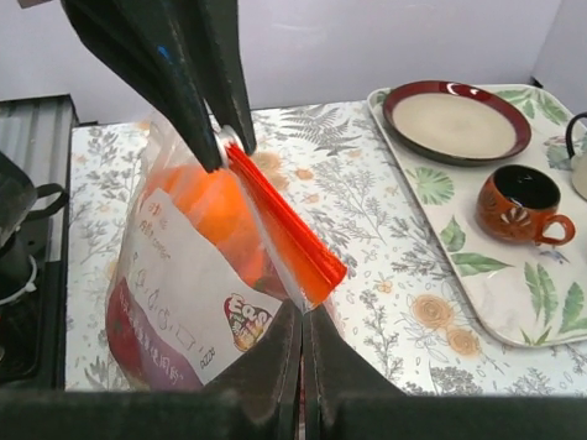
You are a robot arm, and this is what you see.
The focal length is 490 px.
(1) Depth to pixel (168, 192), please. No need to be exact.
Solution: 9 inches
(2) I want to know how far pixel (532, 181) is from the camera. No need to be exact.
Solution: 21 inches
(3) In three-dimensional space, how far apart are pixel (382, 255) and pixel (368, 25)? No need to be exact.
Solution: 15 inches
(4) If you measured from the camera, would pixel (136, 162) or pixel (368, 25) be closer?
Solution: pixel (136, 162)
